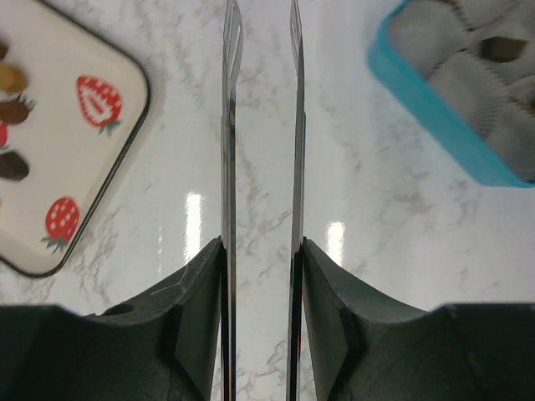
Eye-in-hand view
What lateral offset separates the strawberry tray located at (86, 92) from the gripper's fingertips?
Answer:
Left: 0.186 meters.
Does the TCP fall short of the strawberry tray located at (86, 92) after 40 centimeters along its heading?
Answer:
Nope.
